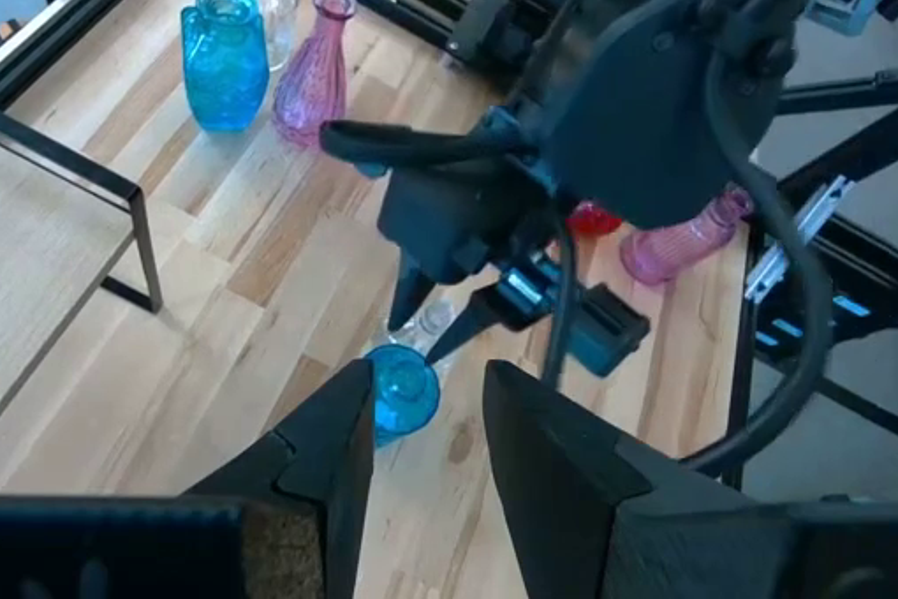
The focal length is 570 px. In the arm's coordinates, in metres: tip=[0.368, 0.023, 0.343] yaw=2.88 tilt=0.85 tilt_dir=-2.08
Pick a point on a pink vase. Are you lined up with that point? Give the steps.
Pink vase: pixel (321, 74)
Going straight down, the gripper lands at: (272, 524)
Error right in the picture ≈ 0.004 m
Error up in the picture ≈ 0.354 m
Picture right, in the arm's axes = (cos(yaw), sin(yaw)) = (cos(2.88), sin(2.88)) = (-0.966, 0.259)
Picture up, in the arm's axes = (-sin(yaw), cos(yaw)) = (-0.259, -0.966)
Move = error right * picture right + error up * picture up = 0.004 * (-0.966, 0.259) + 0.354 * (-0.259, -0.966) = (-0.096, -0.341) m
New position = tip + move = (0.368, 0.023) + (-0.096, -0.341) = (0.272, -0.318) m
Distance to move = sqrt((-0.096)^2 + (-0.341)^2) = 0.354 m
Lined up (within 0.02 m)? 0.354 >= 0.02, so no
